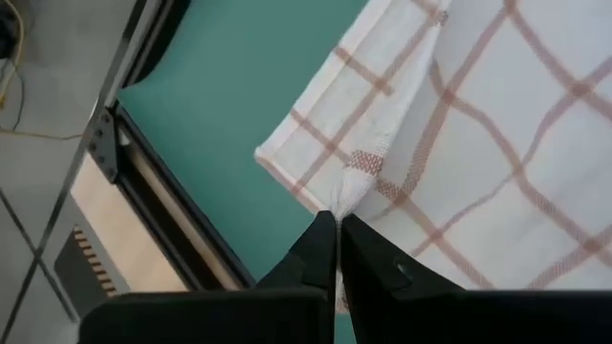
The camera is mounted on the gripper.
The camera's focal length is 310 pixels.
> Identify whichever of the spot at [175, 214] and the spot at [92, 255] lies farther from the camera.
the spot at [92, 255]
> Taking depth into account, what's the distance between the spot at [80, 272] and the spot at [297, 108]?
approx. 227.3 centimeters
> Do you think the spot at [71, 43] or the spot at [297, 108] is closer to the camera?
the spot at [297, 108]
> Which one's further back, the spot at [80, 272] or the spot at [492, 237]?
the spot at [80, 272]
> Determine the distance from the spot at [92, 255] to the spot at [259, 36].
approx. 208.3 centimeters
